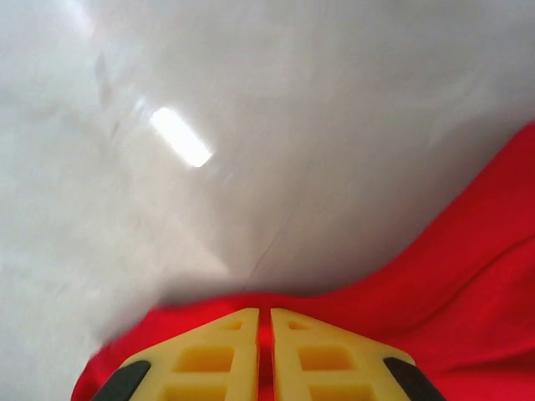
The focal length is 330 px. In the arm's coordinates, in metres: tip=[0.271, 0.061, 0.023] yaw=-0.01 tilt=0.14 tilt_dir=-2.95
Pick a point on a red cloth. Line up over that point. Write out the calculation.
Red cloth: at (452, 302)
Spot straight below the gripper: (269, 303)
Offset right in the image ≈ 0.045 m
Offset up in the image ≈ 0.015 m
Image right, in the arm's axes = (cos(yaw), sin(yaw)) = (cos(-0.01), sin(-0.01)) = (1.000, -0.010)
Image up, in the arm's axes = (-sin(yaw), cos(yaw)) = (0.010, 1.000)
Move = offset right × image right + offset up × image up = 0.045 × (1.000, -0.010) + 0.015 × (0.010, 1.000) = (0.045, 0.015) m
Target = tip + move = (0.271, 0.061) + (0.045, 0.015) = (0.316, 0.076) m
Length of the move = √(0.045² + 0.015²) = 0.047 m
Lined up before the move (within 0.02 m)? 0.047 ≥ 0.02, so no
